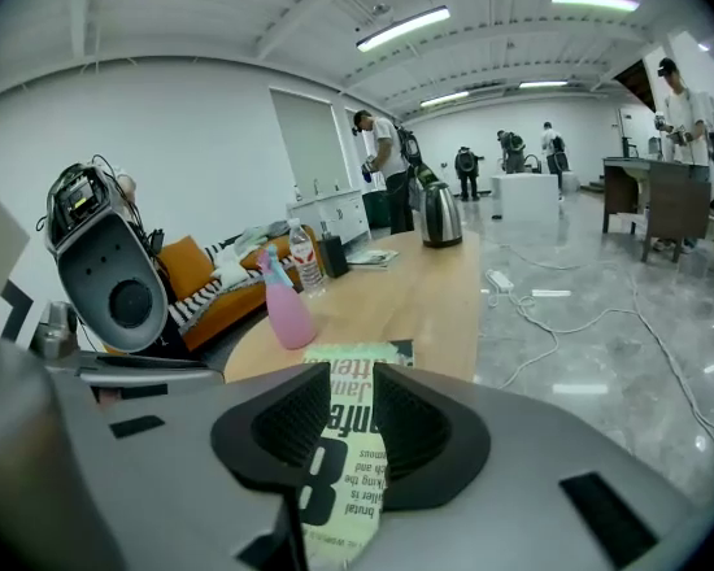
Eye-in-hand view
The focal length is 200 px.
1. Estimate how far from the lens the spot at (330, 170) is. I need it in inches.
It's about 111.3 inches away.
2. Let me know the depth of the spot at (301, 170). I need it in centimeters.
Estimated at 233.6 centimeters.
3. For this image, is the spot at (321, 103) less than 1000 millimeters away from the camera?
no
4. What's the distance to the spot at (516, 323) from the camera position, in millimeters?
Its depth is about 779 millimeters.
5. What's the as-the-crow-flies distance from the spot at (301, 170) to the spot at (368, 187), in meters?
Somewhere around 1.760 meters.
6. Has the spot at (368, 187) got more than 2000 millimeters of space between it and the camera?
yes
